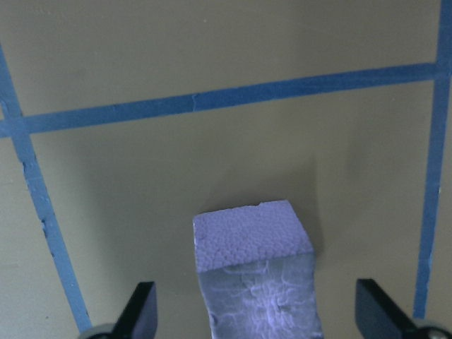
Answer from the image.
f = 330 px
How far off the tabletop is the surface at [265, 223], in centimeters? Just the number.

2.2

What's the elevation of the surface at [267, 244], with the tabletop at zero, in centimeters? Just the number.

4.4

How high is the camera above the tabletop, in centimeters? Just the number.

18.4

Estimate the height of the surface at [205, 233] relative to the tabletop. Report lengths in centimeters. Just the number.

2.3

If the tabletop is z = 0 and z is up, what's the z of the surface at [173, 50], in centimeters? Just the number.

0.0

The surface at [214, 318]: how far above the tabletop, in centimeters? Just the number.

5.8

